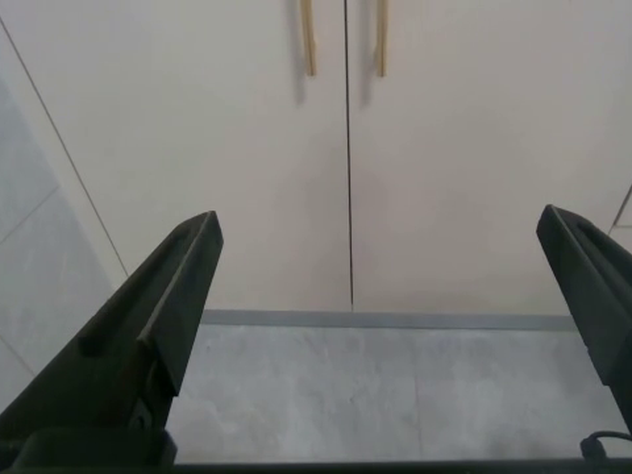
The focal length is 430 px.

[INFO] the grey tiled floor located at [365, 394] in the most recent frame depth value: 0.77 m.
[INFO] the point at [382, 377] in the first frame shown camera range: 0.79 m.
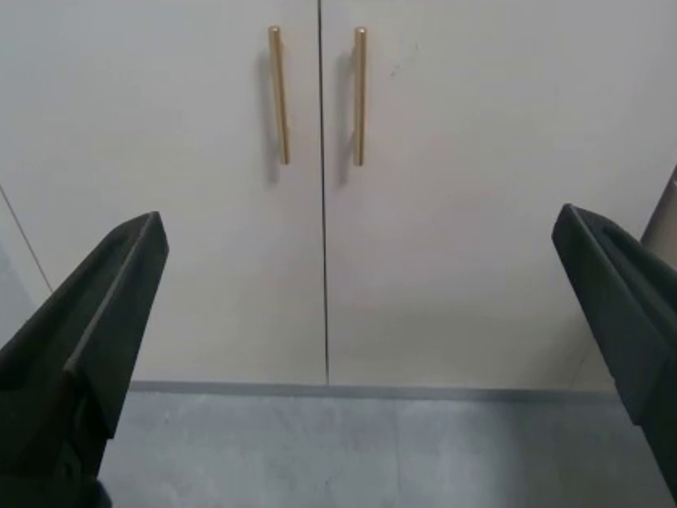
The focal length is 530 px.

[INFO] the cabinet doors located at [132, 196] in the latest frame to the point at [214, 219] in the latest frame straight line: 0.10 m.
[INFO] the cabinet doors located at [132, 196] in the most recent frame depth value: 0.63 m.
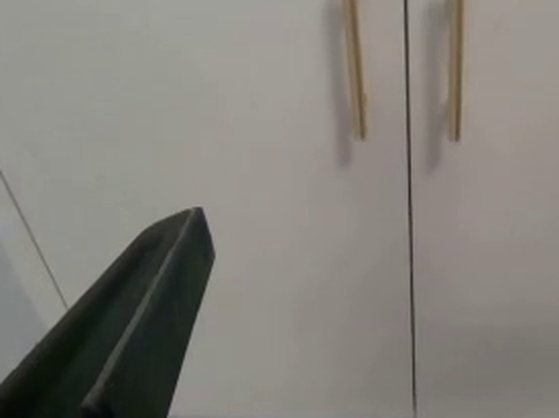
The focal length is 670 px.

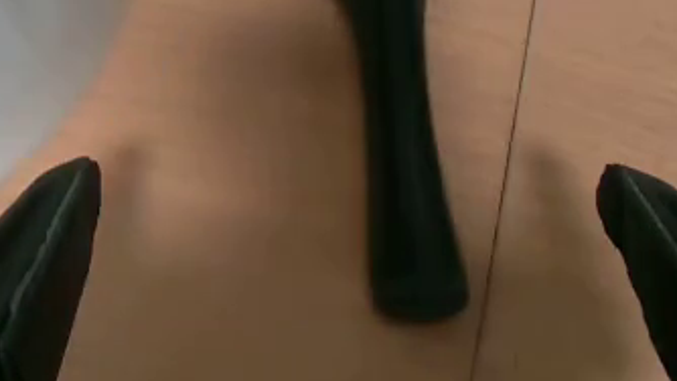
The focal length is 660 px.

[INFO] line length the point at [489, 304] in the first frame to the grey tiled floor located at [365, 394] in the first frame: 0.28 m.
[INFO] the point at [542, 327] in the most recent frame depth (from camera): 0.14 m.
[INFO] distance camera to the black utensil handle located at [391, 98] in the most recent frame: 0.16 m.
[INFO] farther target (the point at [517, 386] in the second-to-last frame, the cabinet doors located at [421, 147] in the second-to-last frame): The point at [517, 386] in the second-to-last frame.
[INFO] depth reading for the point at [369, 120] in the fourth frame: 0.16 m.
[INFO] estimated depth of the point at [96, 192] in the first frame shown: 0.67 m.
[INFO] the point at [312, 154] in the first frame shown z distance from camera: 0.59 m.
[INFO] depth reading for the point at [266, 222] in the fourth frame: 0.14 m.
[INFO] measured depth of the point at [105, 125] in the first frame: 0.59 m.
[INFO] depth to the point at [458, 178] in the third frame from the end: 0.60 m.
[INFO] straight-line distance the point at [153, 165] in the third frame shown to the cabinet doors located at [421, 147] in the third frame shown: 0.25 m.
